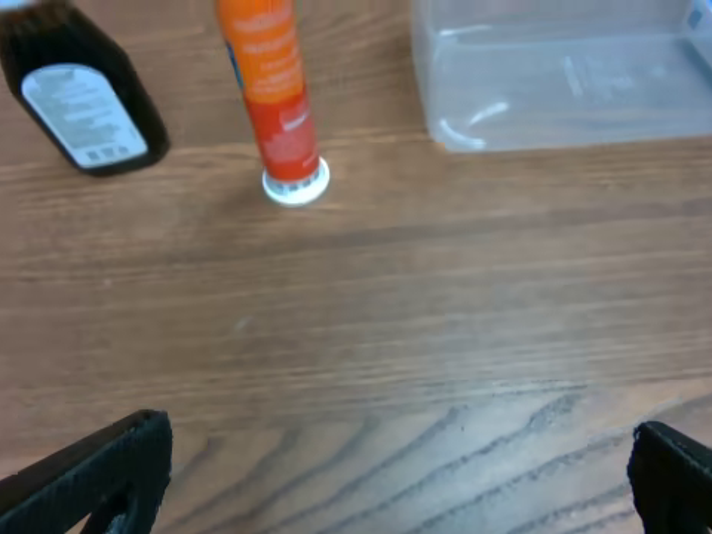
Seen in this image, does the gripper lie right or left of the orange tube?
right
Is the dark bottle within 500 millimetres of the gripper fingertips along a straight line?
yes
